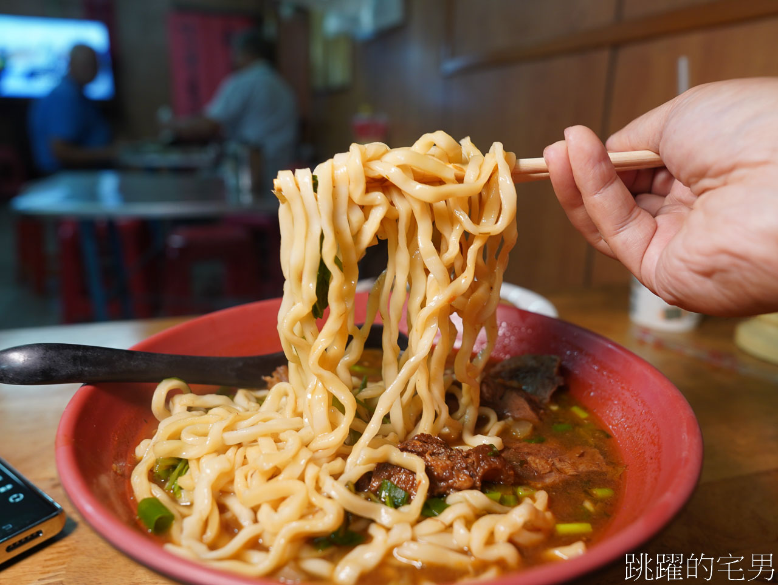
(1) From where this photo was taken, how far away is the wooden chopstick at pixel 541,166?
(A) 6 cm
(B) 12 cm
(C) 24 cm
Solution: C
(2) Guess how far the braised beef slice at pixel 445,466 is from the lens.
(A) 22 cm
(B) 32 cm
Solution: A
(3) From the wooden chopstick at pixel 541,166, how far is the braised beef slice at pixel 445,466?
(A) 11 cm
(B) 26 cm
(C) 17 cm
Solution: A
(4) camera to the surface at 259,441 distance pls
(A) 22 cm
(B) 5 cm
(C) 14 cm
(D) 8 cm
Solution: A
